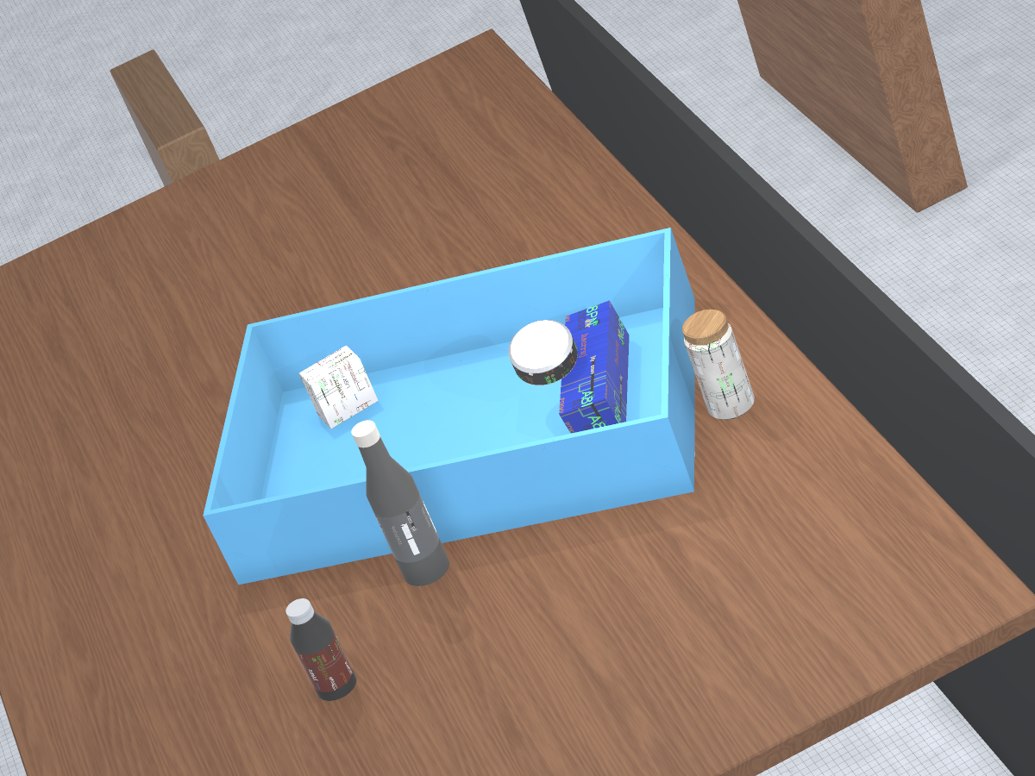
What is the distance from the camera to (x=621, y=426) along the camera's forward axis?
3.070 m

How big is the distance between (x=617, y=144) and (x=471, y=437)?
0.848 meters

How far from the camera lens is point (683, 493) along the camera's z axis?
312.7 centimetres

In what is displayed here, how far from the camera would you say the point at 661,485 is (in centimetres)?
312.1

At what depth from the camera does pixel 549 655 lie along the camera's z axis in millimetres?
2974

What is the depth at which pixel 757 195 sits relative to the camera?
11.063 ft

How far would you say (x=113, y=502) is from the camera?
3.491 m

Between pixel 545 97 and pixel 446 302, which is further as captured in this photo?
pixel 545 97

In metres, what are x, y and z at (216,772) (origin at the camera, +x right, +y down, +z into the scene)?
(-0.352, 0.450, 2.996)

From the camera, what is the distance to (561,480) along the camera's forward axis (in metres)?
3.126

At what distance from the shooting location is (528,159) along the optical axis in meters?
3.853

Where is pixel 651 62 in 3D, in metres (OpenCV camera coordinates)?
(0.282, -0.686, 5.400)

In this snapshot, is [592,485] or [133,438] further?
[133,438]

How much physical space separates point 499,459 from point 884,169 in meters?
1.829

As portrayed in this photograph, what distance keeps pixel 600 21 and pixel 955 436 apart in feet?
8.952

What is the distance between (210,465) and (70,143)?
2.615m

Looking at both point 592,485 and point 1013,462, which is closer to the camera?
point 1013,462
